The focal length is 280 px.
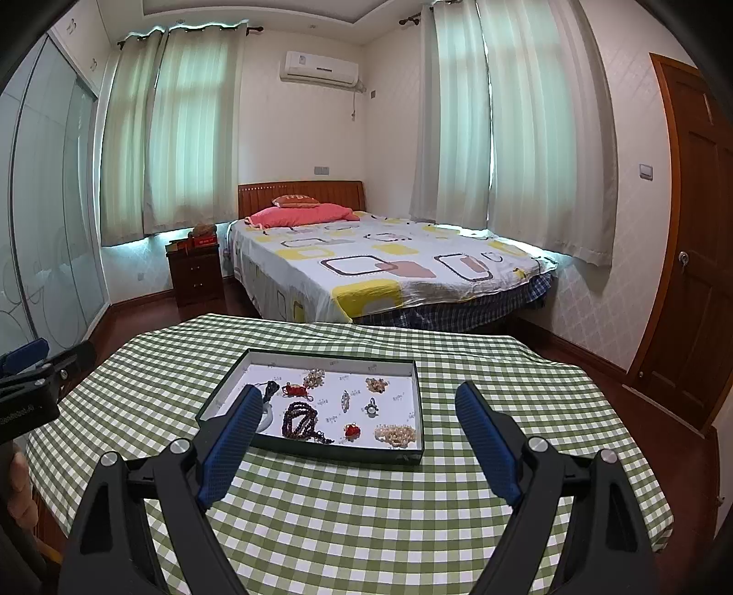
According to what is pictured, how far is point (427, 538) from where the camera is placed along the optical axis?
232 millimetres

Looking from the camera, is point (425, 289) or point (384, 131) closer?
point (425, 289)

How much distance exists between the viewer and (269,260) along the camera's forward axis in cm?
121.1

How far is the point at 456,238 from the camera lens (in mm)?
1657

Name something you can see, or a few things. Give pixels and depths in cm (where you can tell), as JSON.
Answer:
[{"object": "wooden door", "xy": [692, 275]}, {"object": "checked cloth", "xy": [367, 527], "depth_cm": 25.1}, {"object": "dark green shallow tray", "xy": [412, 453], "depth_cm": 32.0}, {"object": "ring", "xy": [371, 408]}, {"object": "dark bead string", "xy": [300, 419]}]

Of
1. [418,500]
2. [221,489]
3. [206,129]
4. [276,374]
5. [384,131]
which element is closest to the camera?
[221,489]

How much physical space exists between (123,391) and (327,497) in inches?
18.49

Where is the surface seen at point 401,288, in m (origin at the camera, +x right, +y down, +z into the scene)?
(0.131, -0.077, 0.825)

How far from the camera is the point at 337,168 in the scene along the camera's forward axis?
9.022ft

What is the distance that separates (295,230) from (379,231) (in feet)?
1.91

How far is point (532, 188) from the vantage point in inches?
52.23

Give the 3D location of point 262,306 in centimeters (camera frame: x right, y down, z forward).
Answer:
(-50.3, -4.1, 143.4)

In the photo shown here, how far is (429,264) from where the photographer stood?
1071mm

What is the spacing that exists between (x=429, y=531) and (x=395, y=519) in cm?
4.3

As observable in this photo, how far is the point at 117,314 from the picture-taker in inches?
75.33

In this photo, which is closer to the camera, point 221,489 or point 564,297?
point 221,489

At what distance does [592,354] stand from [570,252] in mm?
634

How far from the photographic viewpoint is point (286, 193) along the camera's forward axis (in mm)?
2507
